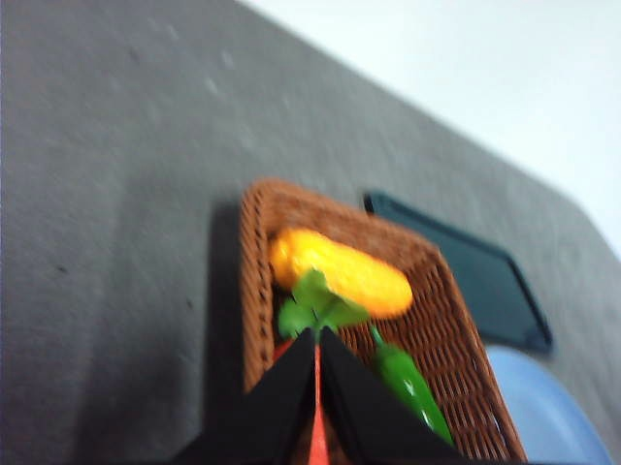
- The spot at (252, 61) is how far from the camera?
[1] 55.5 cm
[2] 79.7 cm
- [1]
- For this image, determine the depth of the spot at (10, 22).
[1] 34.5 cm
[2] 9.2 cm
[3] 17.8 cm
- [1]
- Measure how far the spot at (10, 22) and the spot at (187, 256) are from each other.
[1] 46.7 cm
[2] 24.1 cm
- [2]
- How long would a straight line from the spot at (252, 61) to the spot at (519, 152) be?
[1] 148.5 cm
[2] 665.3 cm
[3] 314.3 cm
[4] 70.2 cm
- [4]
